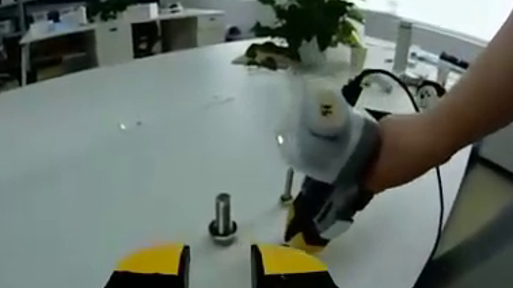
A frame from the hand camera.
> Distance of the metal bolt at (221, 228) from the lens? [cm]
32.4
